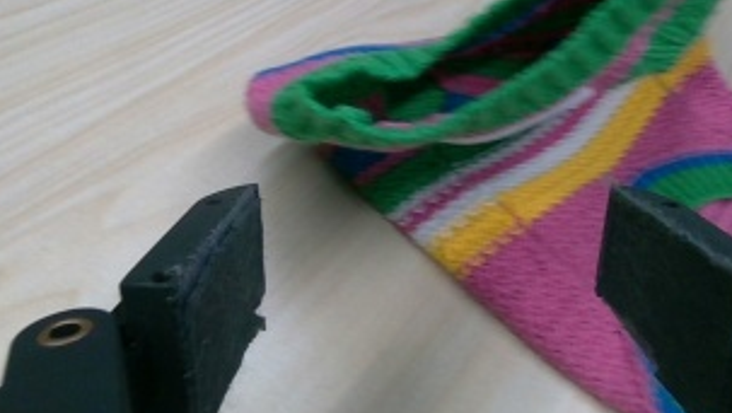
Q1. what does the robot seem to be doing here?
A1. It looks like the gripper is moving in to grasp a knitted item lying on a table.

Q2. How far does the camera sit from the point at (204, 387)?
A2. The camera sees the point at (204, 387) at a depth of 74 millimetres.

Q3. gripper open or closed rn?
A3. Open, jaws apart

Q4. Find the distance between the knit at (602, 126) and the camera.
A4. The knit at (602, 126) has a depth from the camera of 206 millimetres.

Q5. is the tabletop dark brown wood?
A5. No, the surface is a pale, light wood-grain color.

